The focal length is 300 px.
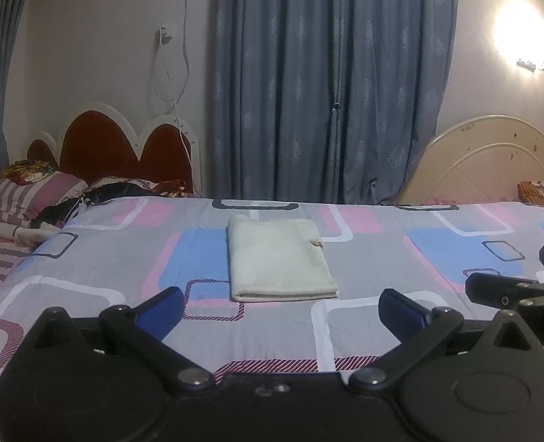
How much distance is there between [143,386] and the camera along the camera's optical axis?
0.055 m

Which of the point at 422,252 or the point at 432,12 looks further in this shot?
the point at 432,12

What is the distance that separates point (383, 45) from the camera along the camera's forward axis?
1.353m

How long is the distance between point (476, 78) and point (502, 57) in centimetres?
32.2

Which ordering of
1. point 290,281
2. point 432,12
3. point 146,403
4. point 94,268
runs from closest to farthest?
point 146,403, point 290,281, point 94,268, point 432,12

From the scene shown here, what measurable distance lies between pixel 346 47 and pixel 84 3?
5.598ft

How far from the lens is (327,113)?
156.4cm

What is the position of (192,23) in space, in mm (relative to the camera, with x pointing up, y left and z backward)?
(1110, 460, -1387)

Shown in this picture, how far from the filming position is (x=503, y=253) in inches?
22.87

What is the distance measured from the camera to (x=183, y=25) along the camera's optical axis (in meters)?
1.390

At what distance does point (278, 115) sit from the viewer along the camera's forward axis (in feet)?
5.031

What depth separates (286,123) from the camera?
5.056 feet

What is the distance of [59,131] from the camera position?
1.572 m

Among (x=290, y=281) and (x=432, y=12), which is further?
(x=432, y=12)

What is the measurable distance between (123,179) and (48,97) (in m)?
0.954

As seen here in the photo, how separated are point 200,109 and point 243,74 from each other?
0.320 metres

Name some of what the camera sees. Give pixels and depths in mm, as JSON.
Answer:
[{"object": "pale cream folded cloth", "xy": [278, 258], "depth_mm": 451}]

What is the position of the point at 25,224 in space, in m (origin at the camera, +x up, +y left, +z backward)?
(-0.013, 1.225, -1.115)
